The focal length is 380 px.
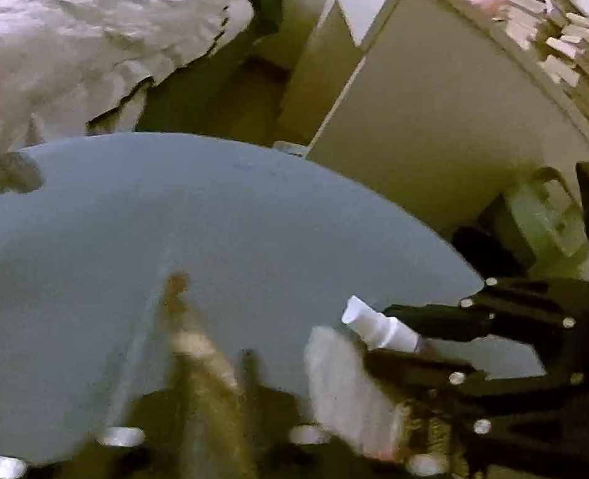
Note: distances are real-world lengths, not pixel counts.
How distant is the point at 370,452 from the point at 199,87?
0.76 metres

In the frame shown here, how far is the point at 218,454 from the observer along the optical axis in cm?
12.2

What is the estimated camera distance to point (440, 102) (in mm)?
599

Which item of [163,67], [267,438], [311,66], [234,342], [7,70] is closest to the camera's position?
[267,438]

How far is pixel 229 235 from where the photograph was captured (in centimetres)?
18.9

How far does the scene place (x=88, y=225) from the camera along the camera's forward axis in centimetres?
14.8

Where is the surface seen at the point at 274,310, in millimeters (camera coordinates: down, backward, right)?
(33, -177, -9)

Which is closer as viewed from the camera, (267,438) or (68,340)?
(267,438)

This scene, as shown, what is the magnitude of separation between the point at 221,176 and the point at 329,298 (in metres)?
0.09

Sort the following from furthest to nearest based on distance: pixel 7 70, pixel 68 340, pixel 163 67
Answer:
pixel 163 67 > pixel 7 70 > pixel 68 340

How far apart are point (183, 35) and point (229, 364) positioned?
65.1cm

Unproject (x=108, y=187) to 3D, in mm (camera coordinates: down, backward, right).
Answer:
(-26, -166, -87)

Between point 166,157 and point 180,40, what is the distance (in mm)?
522

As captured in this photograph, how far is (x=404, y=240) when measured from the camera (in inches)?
10.71

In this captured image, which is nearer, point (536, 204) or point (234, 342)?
point (234, 342)

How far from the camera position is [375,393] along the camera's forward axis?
179 mm

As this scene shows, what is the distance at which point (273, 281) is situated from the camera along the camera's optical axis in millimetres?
187

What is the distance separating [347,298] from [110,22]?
49.1cm

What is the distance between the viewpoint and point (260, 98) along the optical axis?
1477 mm

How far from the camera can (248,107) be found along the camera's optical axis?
1.39 metres

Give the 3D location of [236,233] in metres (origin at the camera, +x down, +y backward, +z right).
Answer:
(-0.003, -0.192, -0.029)

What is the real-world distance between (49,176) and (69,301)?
0.07 metres

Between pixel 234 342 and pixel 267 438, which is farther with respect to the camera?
pixel 234 342
